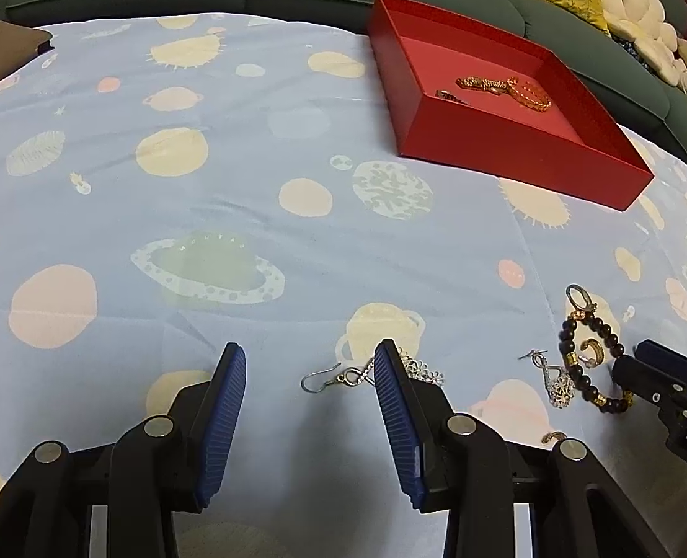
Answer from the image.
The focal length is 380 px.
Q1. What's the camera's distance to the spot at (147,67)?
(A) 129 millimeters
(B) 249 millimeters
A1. B

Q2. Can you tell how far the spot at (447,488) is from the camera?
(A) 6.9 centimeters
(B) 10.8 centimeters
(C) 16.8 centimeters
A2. A

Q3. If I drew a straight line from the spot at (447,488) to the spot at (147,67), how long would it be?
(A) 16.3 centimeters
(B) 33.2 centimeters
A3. B

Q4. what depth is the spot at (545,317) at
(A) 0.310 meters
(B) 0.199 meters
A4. B

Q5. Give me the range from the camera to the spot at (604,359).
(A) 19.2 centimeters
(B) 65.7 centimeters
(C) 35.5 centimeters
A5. A

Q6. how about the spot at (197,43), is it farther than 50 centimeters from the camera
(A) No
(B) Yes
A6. A

